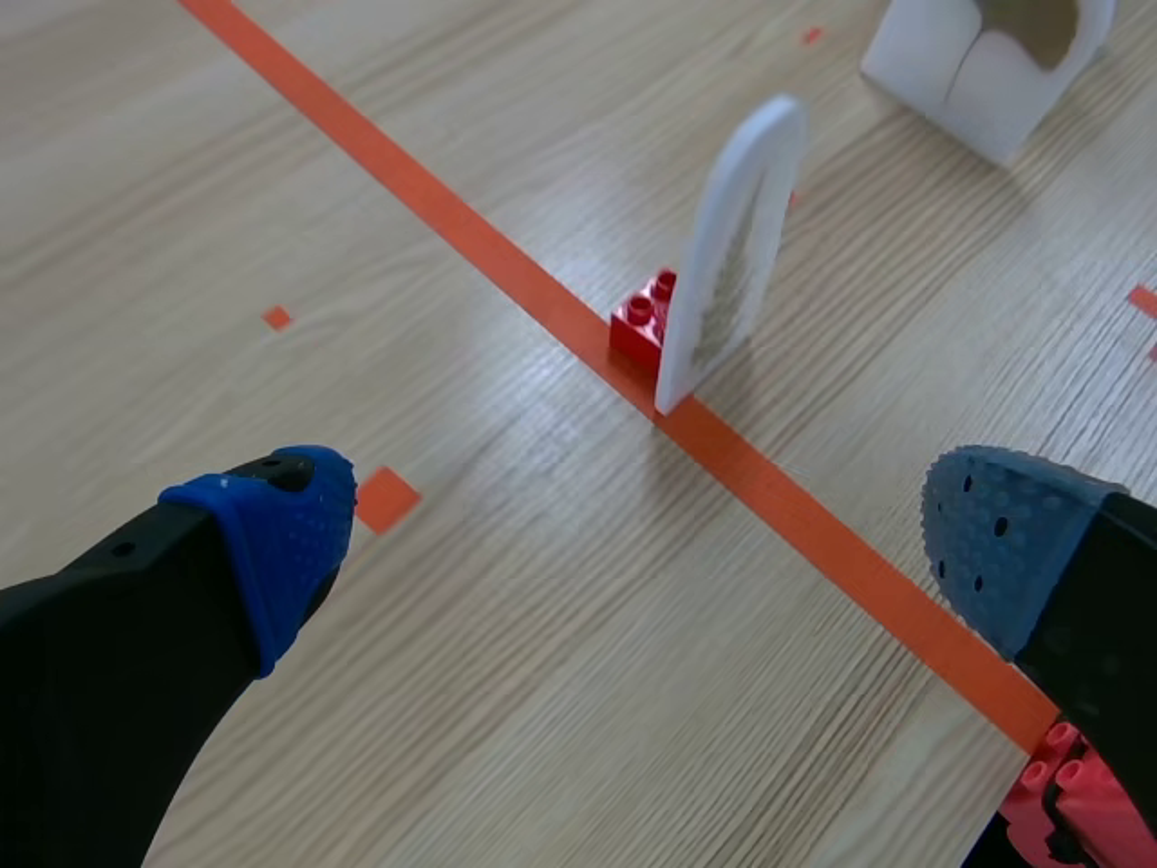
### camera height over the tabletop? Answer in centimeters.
It's 23.5 centimetres up.

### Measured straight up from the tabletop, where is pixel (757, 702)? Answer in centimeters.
Its height is 0.0 centimetres.

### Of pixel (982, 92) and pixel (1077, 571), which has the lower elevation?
It's pixel (982, 92).

